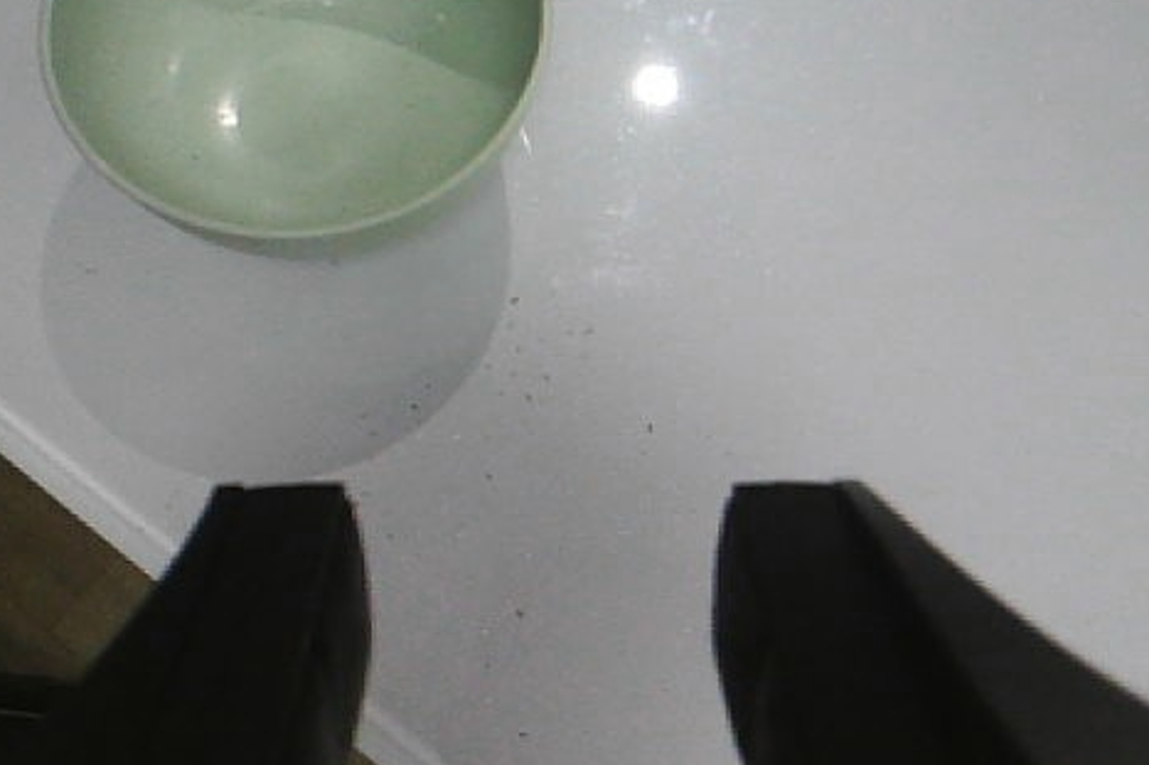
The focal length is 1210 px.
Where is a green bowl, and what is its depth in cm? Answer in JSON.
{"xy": [291, 18], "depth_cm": 37.2}
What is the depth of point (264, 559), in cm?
9.9
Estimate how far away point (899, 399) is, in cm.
34.3
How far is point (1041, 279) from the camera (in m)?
0.359
